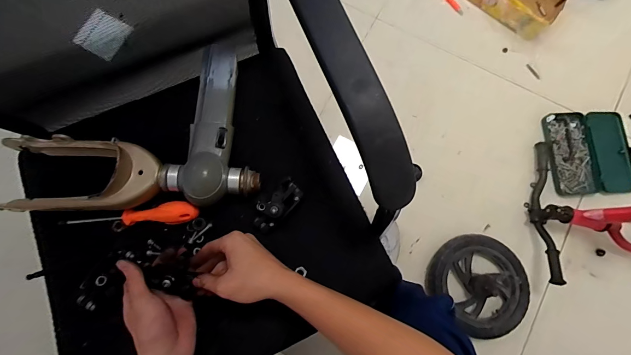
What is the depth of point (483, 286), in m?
0.805
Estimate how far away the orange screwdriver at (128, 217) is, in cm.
45.9
